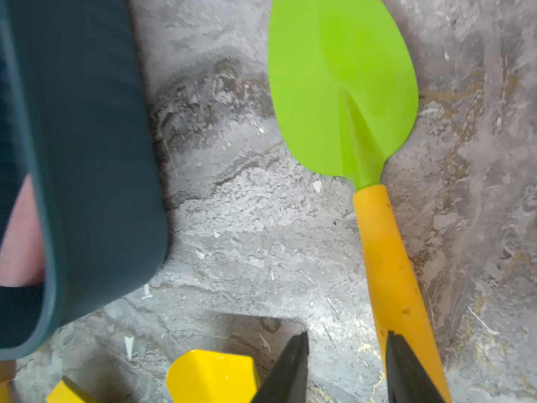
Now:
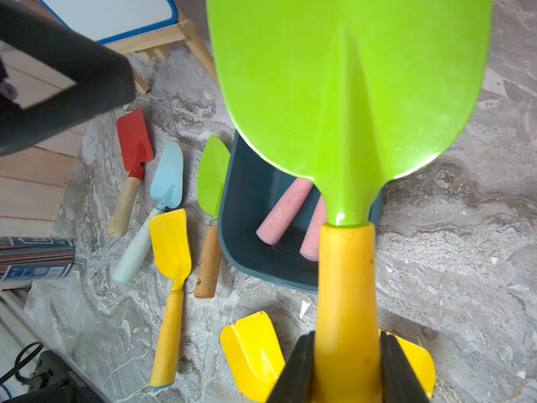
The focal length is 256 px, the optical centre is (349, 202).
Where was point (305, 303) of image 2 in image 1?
[128, 339]
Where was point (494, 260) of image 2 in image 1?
[318, 185]
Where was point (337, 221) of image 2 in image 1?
moved
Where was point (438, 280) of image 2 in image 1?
[259, 245]
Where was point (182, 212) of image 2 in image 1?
out of view
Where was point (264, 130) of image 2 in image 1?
moved
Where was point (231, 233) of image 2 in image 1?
out of view
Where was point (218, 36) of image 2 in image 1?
moved
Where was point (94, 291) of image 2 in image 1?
out of view
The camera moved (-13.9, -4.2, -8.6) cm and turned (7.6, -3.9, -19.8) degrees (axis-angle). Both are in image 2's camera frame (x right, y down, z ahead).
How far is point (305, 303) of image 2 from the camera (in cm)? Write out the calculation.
Match in image 1: (128, 339)
Lens distortion: small, but non-square pixels can throw off triangulation
Depth by eye ≈ 28.9 cm
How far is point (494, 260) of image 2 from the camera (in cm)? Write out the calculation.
Match in image 1: (318, 185)
Lens distortion: small
With the camera's turn undone = (318, 185) rotated by (-7.6, 3.9, 19.8) degrees = (337, 212)
Shift in x = 337 − 494 = -157 px
Pixels from centre = 337 − 349 = -12 px
Depth = (focal length × move right − pixels from centre × move ahead) ÷ shift = (256 × (-13.9) − (-12) × (-8.6)) ÷ (-157) = (-3558.4 − 103.2) ÷ (-157) = -3661.6 ÷ (-157) = 23.3 cm
